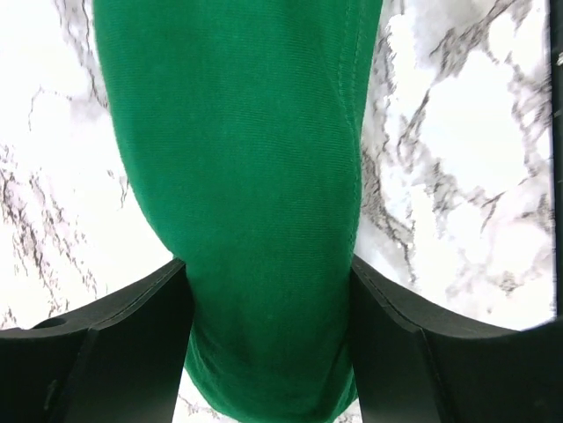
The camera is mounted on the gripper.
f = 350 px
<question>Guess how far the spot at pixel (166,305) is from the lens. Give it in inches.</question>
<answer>around 4.2 inches</answer>
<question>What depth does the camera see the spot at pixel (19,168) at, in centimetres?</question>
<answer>around 17.5 centimetres</answer>
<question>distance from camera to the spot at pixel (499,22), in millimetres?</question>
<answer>around 139 millimetres</answer>
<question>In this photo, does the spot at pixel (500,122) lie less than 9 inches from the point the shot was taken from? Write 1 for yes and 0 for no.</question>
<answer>1</answer>
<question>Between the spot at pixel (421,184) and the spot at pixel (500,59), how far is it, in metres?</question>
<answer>around 0.059 metres</answer>
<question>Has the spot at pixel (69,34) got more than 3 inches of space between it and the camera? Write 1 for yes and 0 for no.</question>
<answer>1</answer>
